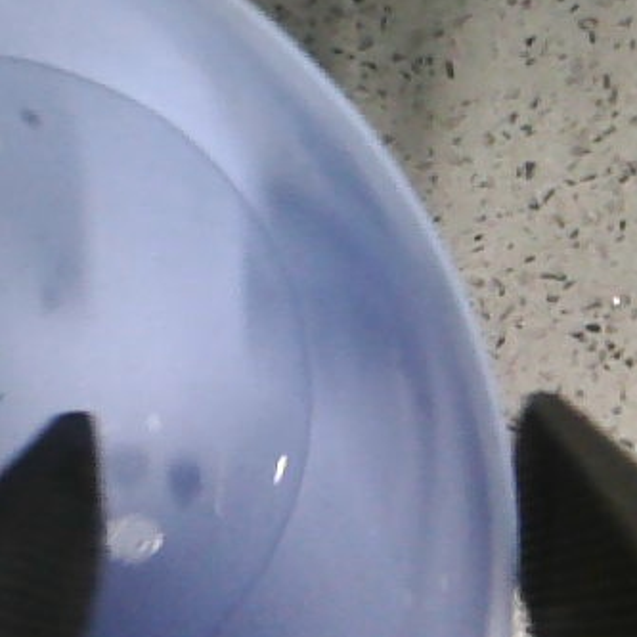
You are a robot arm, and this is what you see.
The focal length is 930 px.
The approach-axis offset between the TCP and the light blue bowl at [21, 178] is 0.050 m.
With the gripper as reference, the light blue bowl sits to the left.
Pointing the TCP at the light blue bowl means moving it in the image up.
